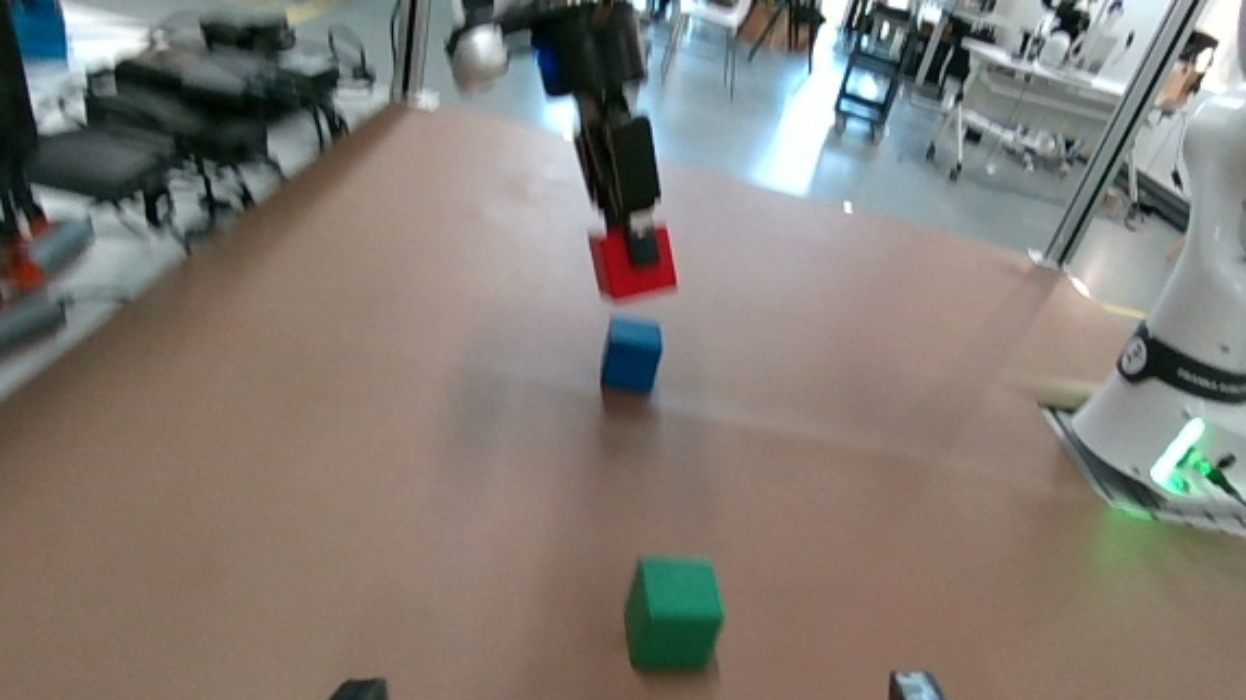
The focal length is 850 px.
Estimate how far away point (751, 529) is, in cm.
69.1
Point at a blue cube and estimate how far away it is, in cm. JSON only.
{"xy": [629, 353], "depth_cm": 80.2}
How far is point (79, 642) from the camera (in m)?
0.456
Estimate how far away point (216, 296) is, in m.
0.783
